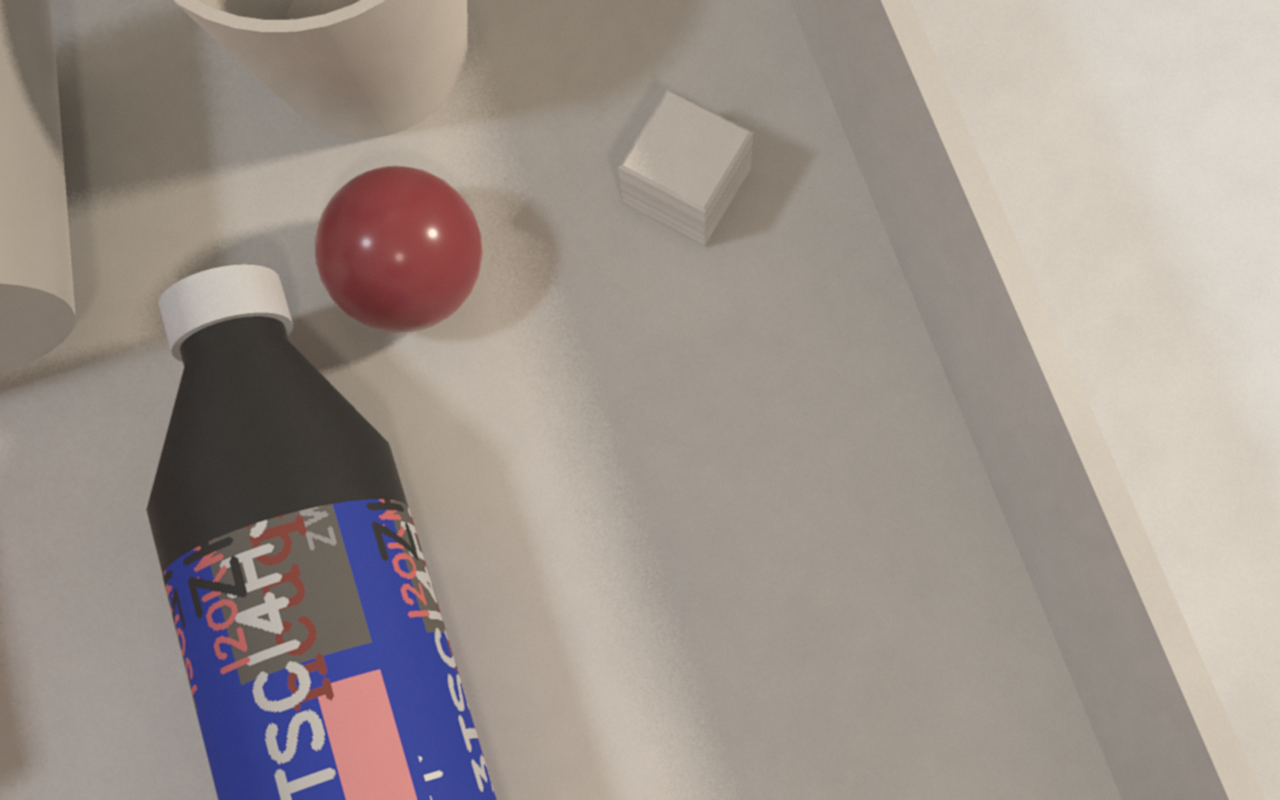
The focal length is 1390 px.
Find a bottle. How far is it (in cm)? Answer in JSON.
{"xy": [297, 570], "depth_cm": 30.1}
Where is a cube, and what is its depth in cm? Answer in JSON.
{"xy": [686, 167], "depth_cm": 35.7}
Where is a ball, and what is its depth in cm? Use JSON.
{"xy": [398, 249], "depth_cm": 33.8}
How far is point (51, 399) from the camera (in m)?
0.374
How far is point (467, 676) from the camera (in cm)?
35.2
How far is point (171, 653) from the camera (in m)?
0.356
